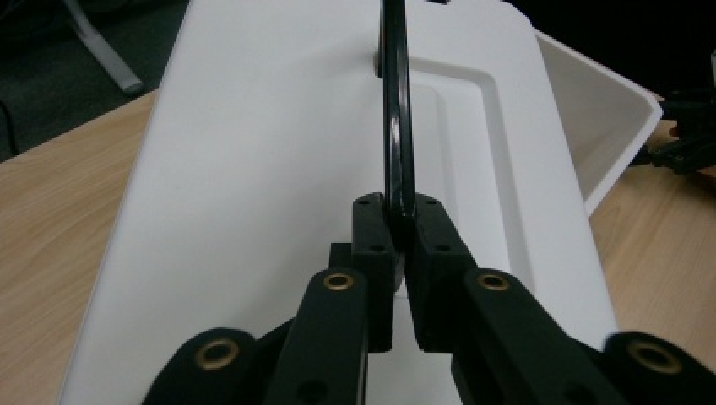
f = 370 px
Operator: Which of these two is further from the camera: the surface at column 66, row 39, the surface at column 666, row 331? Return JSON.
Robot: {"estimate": "surface at column 66, row 39"}
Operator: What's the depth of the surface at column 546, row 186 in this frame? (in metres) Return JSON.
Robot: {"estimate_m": 0.158}
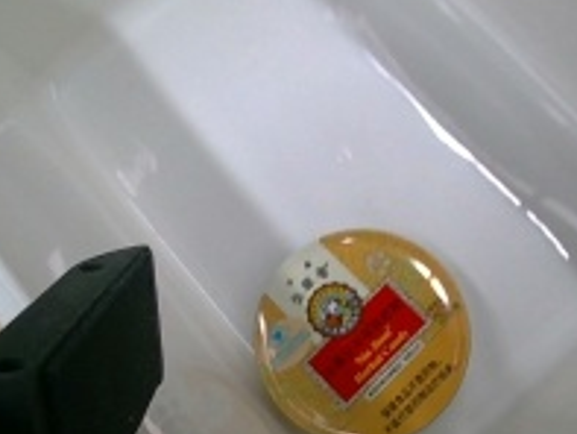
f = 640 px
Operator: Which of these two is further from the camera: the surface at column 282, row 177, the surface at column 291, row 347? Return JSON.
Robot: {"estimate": "surface at column 282, row 177"}
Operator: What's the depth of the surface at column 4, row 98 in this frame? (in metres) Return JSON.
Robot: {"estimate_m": 0.245}
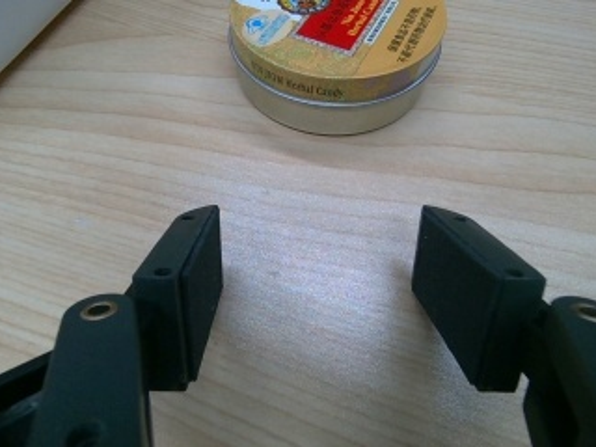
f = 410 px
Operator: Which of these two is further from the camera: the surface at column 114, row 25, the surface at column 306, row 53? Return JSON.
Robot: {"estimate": "surface at column 114, row 25"}
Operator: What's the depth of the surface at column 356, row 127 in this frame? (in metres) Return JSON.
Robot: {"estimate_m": 0.130}
